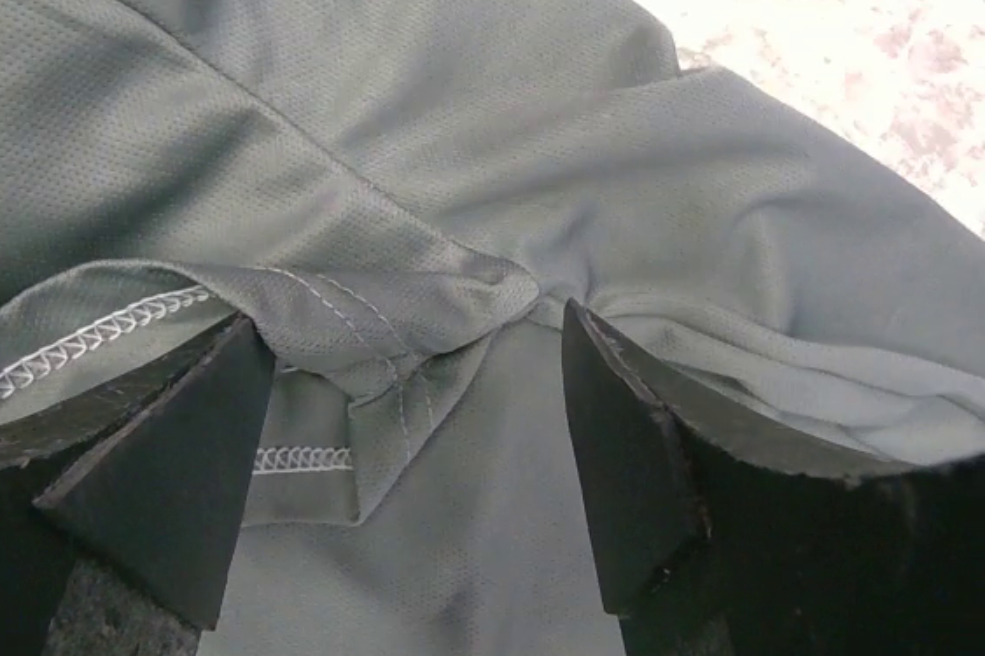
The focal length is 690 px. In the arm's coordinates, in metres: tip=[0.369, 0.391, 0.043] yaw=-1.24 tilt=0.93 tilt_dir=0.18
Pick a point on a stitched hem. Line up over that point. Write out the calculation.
Stitched hem: at (373, 321)
Going straight down, the gripper lands at: (410, 321)
Gap right in the picture ≈ -0.008 m
Gap up in the picture ≈ 0.001 m
Picture right, in the arm's axes = (cos(yaw), sin(yaw)) = (cos(-1.24), sin(-1.24)) = (0.325, -0.946)
Picture up, in the arm's axes = (-sin(yaw), cos(yaw)) = (0.946, 0.325)
Move = gap right × picture right + gap up × picture up = -0.008 × (0.325, -0.946) + 0.001 × (0.946, 0.325) = (-0.002, 0.008) m
Goal = tip + move = (0.369, 0.391) + (-0.002, 0.008) = (0.367, 0.399) m
Length of the move = √((-0.002)² + 0.008²) = 0.008 m
Lined up to begin with (within 0.02 m)? 0.008 < 0.02, so yes
